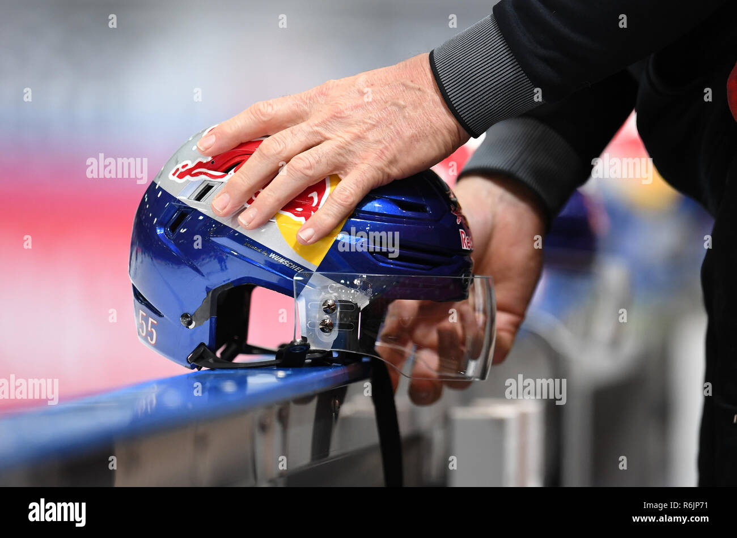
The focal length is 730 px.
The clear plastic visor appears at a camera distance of 54.4 cm.
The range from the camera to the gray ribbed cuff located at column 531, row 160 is 69.2 cm.
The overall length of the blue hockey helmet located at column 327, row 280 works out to 27.4 cm.
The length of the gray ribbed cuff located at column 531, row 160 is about 10.2 cm.
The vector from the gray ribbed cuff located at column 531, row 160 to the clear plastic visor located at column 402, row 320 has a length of 24.1 cm.
